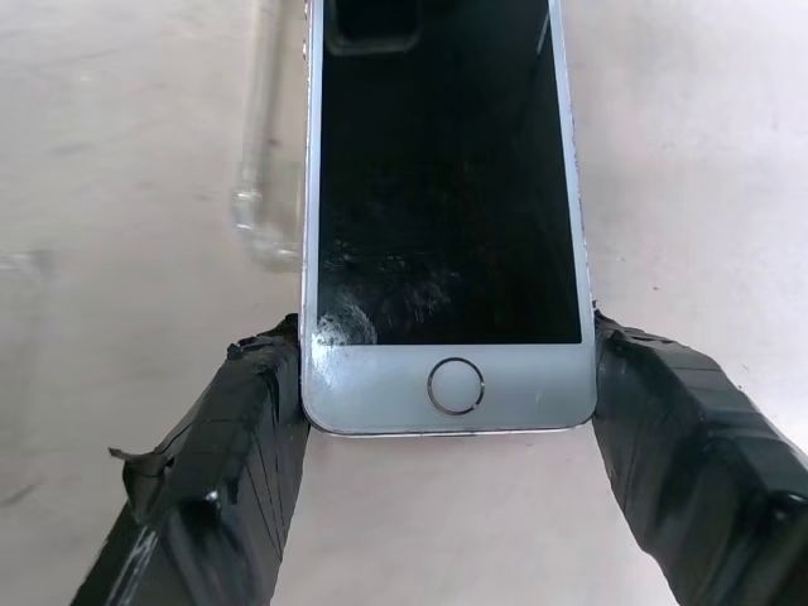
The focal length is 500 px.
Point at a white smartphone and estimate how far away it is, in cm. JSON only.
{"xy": [447, 321], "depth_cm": 9.0}
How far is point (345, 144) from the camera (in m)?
0.10
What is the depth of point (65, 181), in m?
0.11
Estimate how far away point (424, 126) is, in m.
0.10
